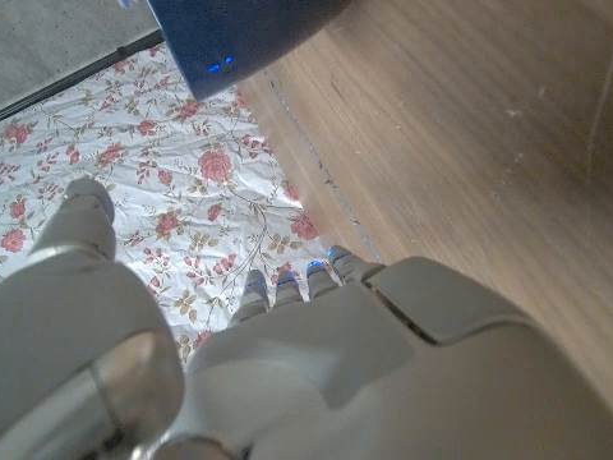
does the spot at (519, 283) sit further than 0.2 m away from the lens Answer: No
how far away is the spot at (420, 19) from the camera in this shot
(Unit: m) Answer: It's about 0.137 m away.
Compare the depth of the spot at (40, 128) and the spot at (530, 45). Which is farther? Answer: The spot at (40, 128) is further away.
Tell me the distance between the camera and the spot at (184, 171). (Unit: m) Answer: 0.686 m.
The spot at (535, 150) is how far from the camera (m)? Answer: Looks like 0.118 m.
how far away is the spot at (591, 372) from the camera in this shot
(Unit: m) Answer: It's 0.142 m away.
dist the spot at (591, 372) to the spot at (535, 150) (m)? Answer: Best guess: 0.097 m.
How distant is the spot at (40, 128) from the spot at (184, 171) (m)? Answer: ~0.522 m
